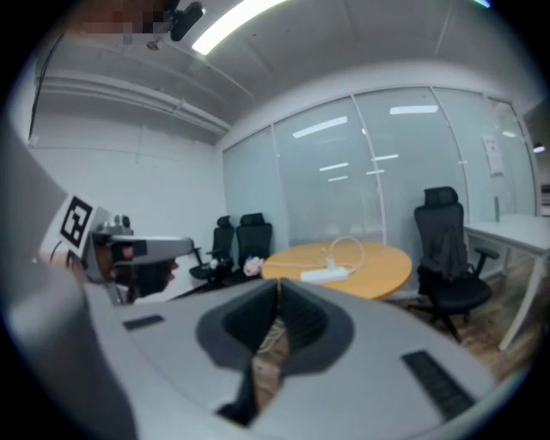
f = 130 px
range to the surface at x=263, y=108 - 163 cm
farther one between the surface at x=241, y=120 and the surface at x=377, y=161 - The surface at x=241, y=120
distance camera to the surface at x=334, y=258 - 81 cm
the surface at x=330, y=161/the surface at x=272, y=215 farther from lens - The surface at x=272, y=215
